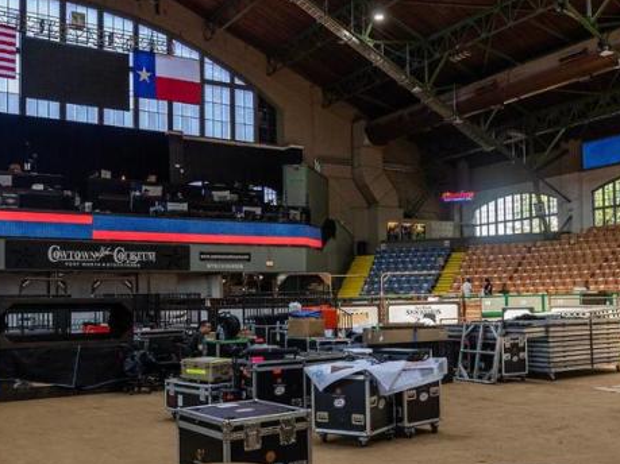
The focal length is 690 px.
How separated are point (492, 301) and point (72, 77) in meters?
15.9

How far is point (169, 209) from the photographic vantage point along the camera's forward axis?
25.8 metres

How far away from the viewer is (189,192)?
2685cm

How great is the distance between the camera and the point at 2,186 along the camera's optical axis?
2305cm

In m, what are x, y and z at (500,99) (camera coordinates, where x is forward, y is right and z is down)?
(23.30, 6.44, -4.45)

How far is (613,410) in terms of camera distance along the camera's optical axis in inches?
322

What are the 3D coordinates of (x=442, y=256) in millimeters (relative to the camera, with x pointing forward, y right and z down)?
(29549, 5740, 1103)

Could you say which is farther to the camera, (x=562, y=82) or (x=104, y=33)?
(x=104, y=33)

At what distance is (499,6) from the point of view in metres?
20.4

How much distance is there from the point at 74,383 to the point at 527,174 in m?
24.6

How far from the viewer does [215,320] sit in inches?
637

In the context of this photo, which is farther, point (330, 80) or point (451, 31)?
point (330, 80)

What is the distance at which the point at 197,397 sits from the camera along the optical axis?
25.7 ft

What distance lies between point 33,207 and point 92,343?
44.6ft

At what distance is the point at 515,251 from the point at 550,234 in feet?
5.53

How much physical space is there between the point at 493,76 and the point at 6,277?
18433 millimetres

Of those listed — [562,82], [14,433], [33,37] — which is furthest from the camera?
[33,37]

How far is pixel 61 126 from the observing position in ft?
87.2

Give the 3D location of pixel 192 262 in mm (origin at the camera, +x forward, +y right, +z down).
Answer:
(25831, -4287, 1160)

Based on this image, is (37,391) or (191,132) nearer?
(37,391)

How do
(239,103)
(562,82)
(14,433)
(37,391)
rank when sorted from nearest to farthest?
(14,433) → (37,391) → (562,82) → (239,103)

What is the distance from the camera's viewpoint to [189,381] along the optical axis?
8014 millimetres

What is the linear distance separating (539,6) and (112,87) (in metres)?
14.5
